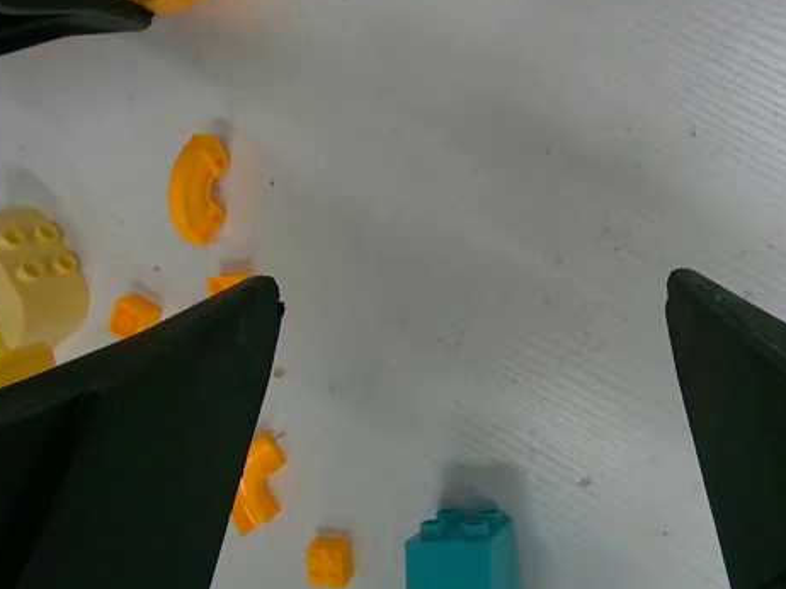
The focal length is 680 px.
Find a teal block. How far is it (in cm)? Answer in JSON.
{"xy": [463, 554], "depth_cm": 22.6}
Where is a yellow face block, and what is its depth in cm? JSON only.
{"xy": [330, 566], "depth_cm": 26.6}
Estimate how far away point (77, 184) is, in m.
0.293
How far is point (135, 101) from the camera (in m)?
0.280
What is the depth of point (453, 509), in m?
0.255
